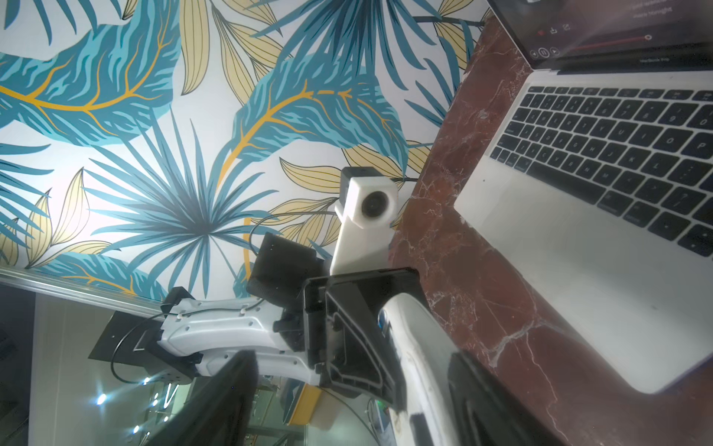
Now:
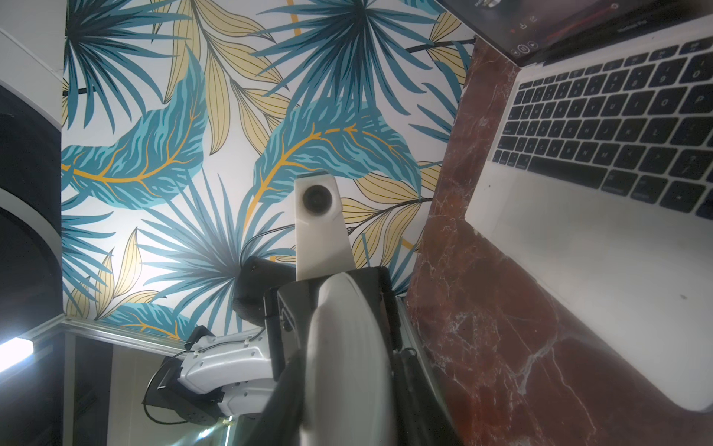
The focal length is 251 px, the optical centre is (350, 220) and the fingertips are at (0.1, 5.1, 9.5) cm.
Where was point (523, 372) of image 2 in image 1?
[497, 349]
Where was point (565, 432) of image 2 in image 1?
[529, 400]
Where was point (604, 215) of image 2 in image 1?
[596, 229]
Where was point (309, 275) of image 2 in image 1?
[344, 271]
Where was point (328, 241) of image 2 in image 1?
[371, 242]
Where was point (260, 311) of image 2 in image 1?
[279, 291]
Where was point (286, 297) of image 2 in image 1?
[339, 300]
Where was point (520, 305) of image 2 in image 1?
[500, 293]
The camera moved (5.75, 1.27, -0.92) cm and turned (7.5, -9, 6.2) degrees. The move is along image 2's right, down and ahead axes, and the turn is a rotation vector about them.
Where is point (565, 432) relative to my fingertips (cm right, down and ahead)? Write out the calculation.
Match in image 1: (529, 400)
Lens distortion: small
With the camera's turn undone = (529, 400) rotated by (-7.5, 9, -6.2) degrees = (652, 461)
Shift in x = 652 - 565 = 87 px
Pixels from centre = 652 - 350 = 302 px
Depth = (focal length × move right - pixels from centre × move ahead) / shift = (251 × 5.75 - 302 × (-0.92)) / 87 = (1443.25 - (-277.84)) / 87 = 1721.09 / 87 = 19.8 cm
Right of the camera ≈ 17.0 cm
Down from the camera ≈ 15.7 cm
Offset = (right, down, depth) - fingertips = (17.0, 15.7, 19.8) - (0.1, 5.1, 9.5) = (16.9, 10.6, 10.3) cm
Between the fingers? no
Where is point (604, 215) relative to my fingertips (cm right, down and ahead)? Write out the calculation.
Match in image 1: (596, 229)
Lens distortion: small
With the camera's turn undone = (596, 229) rotated by (-7.5, 9, -6.2) degrees = (692, 233)
Shift in x = 692 - 604 = 88 px
Pixels from centre = 692 - 350 = 342 px
Depth = (focal length × move right - pixels from centre × move ahead) / shift = (251 × 5.75 - 342 × (-0.92)) / 88 = (1443.25 - (-314.64)) / 88 = 1757.89 / 88 = 20.0 cm
Right of the camera ≈ 20.4 cm
Down from the camera ≈ -0.3 cm
Offset = (right, down, depth) - fingertips = (20.4, -0.3, 20.0) - (0.1, 5.1, 9.5) = (20.3, -5.4, 10.5) cm
Between the fingers? no
